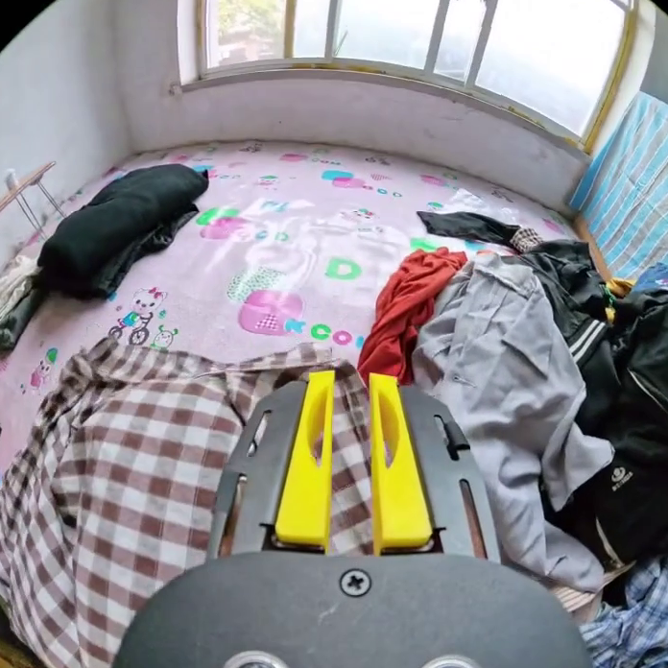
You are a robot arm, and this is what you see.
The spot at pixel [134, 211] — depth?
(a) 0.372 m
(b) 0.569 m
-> b
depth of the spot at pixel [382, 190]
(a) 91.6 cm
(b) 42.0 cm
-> a
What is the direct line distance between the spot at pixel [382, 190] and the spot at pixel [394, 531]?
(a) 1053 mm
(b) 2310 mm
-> a
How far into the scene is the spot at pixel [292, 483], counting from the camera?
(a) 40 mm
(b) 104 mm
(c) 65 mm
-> c
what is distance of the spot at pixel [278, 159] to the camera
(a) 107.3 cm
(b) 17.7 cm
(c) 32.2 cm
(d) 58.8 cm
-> a
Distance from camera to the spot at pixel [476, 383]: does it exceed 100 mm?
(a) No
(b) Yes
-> b
